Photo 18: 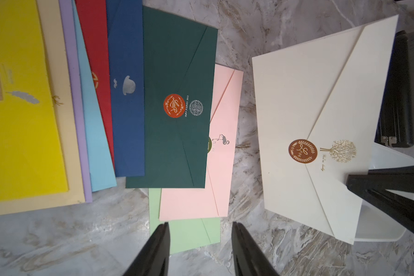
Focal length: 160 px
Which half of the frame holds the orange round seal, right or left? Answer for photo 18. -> right
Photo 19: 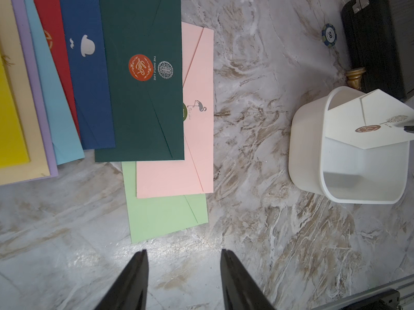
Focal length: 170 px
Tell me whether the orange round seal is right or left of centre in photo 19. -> left
